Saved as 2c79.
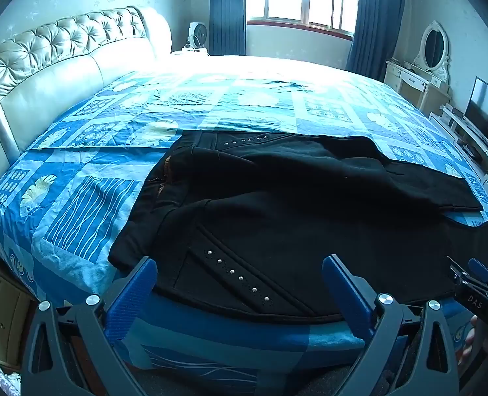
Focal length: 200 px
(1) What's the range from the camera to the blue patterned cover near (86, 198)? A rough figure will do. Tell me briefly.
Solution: Somewhere near 278 millimeters.
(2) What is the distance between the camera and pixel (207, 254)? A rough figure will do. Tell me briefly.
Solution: Roughly 213 millimeters from the viewpoint.
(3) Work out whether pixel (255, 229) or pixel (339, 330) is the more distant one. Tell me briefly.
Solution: Farther: pixel (255, 229)
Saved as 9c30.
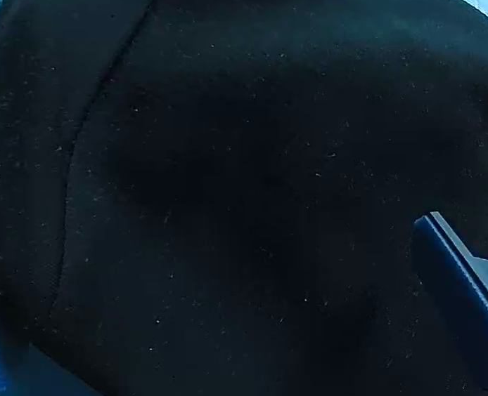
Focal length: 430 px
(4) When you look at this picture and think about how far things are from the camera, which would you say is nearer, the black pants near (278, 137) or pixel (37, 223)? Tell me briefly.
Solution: Closer: pixel (37, 223)
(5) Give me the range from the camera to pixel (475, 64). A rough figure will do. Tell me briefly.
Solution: The camera is 150 millimeters from pixel (475, 64).
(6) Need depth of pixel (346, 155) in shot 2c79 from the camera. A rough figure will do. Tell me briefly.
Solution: Pixel (346, 155) in shot 2c79 sits about 348 millimeters away.
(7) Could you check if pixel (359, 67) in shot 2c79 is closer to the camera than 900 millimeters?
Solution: no
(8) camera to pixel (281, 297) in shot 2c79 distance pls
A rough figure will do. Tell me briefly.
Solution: It's 183 millimeters away.
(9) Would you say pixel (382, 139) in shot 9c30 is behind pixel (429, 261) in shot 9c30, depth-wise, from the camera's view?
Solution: yes
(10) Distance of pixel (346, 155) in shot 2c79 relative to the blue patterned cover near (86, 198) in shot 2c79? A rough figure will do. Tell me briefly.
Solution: Approximately 489 millimeters.
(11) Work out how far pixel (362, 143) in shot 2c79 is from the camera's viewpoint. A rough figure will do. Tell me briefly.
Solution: It's 341 millimeters away.
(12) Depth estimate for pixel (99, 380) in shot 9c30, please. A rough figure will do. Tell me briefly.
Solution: Depth: 92 millimeters.
